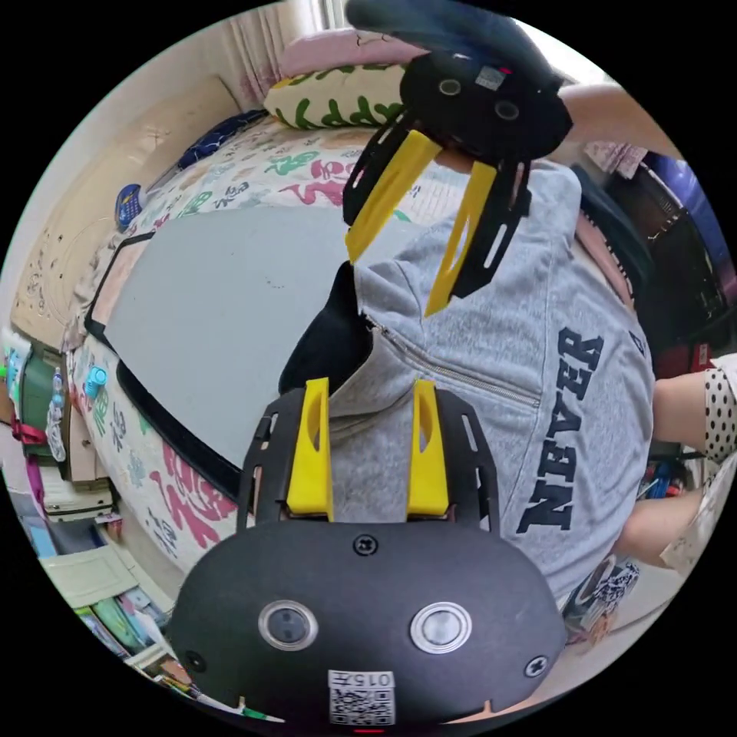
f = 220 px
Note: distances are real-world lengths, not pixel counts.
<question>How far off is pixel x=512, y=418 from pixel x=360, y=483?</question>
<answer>24.5 centimetres</answer>
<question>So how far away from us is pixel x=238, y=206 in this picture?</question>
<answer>44.0 centimetres</answer>
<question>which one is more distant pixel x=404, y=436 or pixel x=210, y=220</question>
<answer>pixel x=210, y=220</answer>
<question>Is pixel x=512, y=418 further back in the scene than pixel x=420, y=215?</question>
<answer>no</answer>
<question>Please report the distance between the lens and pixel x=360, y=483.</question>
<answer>28.1 centimetres</answer>
